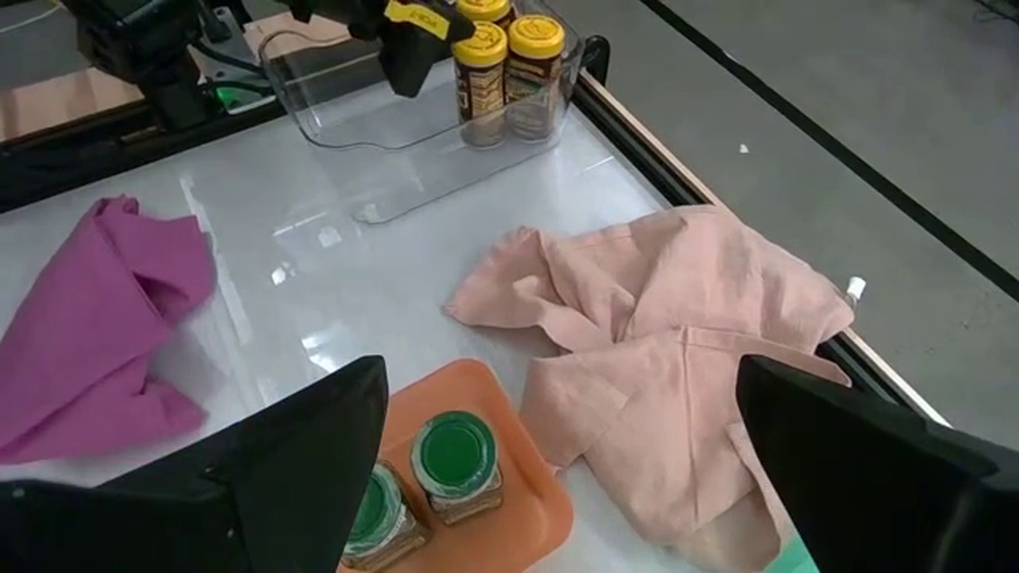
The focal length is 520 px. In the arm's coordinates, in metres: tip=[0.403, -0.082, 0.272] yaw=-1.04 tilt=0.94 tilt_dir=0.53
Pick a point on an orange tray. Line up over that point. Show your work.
Orange tray: pixel (497, 541)
Going straight down, the gripper lands at: (533, 543)
Error right in the image ≈ -0.023 m
Error up in the image ≈ 0.001 m
Image right, in the arm's axes = (cos(yaw), sin(yaw)) = (cos(-1.04), sin(-1.04)) = (0.506, -0.862)
Image up, in the arm's axes = (-sin(yaw), cos(yaw)) = (0.862, 0.506)
Move = error right · image right + error up · image up = -0.023 · (0.506, -0.862) + 0.001 · (0.862, 0.506) = (-0.011, 0.020) m
New position = tip + move = (0.403, -0.082) + (-0.011, 0.020) = (0.392, -0.062) m
Length of the move = √((-0.011)² + 0.020²) = 0.023 m
Already lined up (within 0.02 m)? 0.023 ≥ 0.02, so no
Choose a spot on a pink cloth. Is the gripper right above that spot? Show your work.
Pink cloth: pixel (129, 272)
Going straight down, the gripper lands at: (533, 543)
Error right in the image ≈ -0.309 m
Error up in the image ≈ 0.179 m
Image right, in the arm's axes = (cos(yaw), sin(yaw)) = (cos(-1.04), sin(-1.04)) = (0.506, -0.862)
Image up, in the arm's axes = (-sin(yaw), cos(yaw)) = (0.862, 0.506)
Move = error right · image right + error up · image up = -0.309 · (0.506, -0.862) + 0.179 · (0.862, 0.506) = (-0.002, 0.357) m
New position = tip + move = (0.403, -0.082) + (-0.002, 0.357) = (0.401, 0.275) m
Length of the move = √((-0.002)² + 0.357²) = 0.357 m
Lined up (within 0.02 m)? 0.357 ≥ 0.02, so no
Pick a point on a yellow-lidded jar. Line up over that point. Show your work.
Yellow-lidded jar: pixel (480, 53)
Going straight down, the gripper lands at: (533, 543)
Error right in the image ≈ -0.045 m
Error up in the image ≈ 0.366 m
Image right, in the arm's axes = (cos(yaw), sin(yaw)) = (cos(-1.04), sin(-1.04)) = (0.506, -0.862)
Image up, in the arm's axes = (-sin(yaw), cos(yaw)) = (0.862, 0.506)
Move = error right · image right + error up · image up = -0.045 · (0.506, -0.862) + 0.366 · (0.862, 0.506) = (0.293, 0.224) m
New position = tip + move = (0.403, -0.082) + (0.293, 0.224) = (0.696, 0.142) m
Length of the move = √(0.293² + 0.224²) = 0.369 m
Already lined up (within 0.02 m)? 0.369 ≥ 0.02, so no
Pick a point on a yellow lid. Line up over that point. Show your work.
Yellow lid: pixel (535, 31)
Going straight down, the gripper lands at: (533, 543)
Error right in the image ≈ 0.003 m
Error up in the image ≈ 0.395 m
Image right, in the arm's axes = (cos(yaw), sin(yaw)) = (cos(-1.04), sin(-1.04)) = (0.506, -0.862)
Image up, in the arm's axes = (-sin(yaw), cos(yaw)) = (0.862, 0.506)
Move = error right · image right + error up · image up = 0.003 · (0.506, -0.862) + 0.395 · (0.862, 0.506) = (0.342, 0.197) m
New position = tip + move = (0.403, -0.082) + (0.342, 0.197) = (0.745, 0.115) m
Length of the move = √(0.342² + 0.197²) = 0.395 m
Already lined up (within 0.02 m)? 0.395 ≥ 0.02, so no
